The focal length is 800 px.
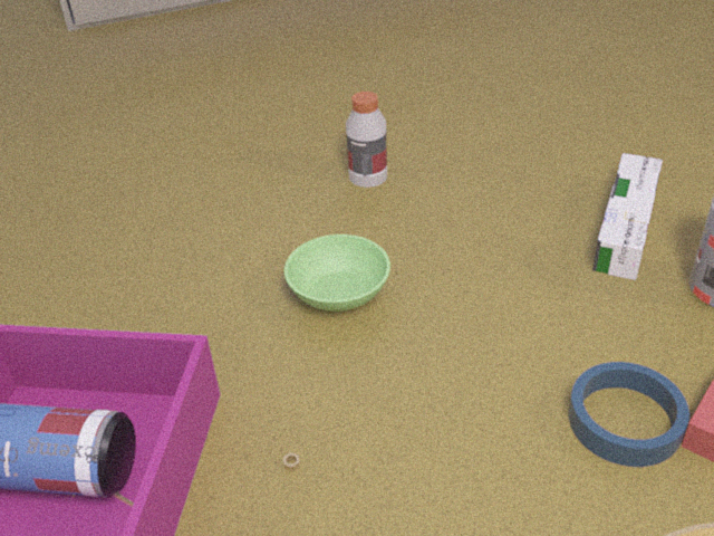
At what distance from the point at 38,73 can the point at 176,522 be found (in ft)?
2.92

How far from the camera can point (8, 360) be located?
0.72 metres

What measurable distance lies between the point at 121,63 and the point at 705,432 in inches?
40.28

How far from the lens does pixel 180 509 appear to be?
626mm

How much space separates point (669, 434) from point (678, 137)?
51.7 cm

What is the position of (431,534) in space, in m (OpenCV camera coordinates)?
(0.056, 0.202, 0.607)

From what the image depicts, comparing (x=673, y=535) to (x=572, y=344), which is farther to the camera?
(x=572, y=344)

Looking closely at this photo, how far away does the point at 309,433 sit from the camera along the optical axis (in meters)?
0.69

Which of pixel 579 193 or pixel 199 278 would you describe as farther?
pixel 579 193

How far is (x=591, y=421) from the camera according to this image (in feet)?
2.14

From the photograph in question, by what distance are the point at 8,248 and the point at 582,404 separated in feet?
2.13

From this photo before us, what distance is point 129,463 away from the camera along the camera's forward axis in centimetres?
64.7

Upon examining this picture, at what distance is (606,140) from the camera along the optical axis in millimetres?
1030

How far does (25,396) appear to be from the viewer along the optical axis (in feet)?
2.39

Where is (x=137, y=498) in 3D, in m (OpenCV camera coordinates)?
(-0.153, 0.160, 0.555)

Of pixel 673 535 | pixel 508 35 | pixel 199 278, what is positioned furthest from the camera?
pixel 508 35

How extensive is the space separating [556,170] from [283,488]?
543 millimetres

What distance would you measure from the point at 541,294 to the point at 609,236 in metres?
0.09

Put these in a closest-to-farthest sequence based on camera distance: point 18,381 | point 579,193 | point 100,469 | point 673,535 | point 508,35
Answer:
point 673,535 < point 100,469 < point 18,381 < point 579,193 < point 508,35

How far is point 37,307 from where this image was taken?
82.8cm

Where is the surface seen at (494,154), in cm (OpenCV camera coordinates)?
(17.5, -14.4, 101.5)

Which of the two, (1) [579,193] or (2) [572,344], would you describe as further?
(1) [579,193]

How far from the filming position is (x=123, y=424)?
2.067 feet
